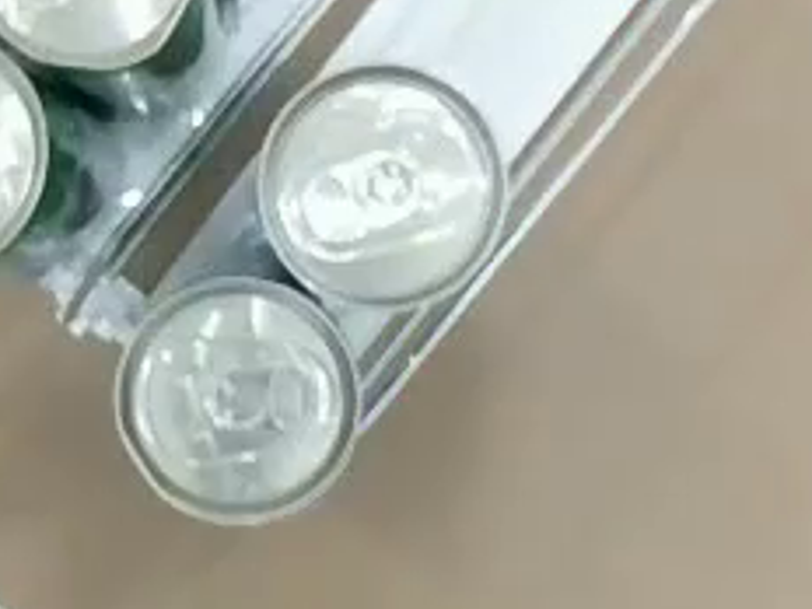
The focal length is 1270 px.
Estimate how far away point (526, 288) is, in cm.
39.9
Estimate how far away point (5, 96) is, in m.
0.252
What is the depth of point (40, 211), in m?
0.268
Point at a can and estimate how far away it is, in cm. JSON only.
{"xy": [236, 386], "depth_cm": 26.3}
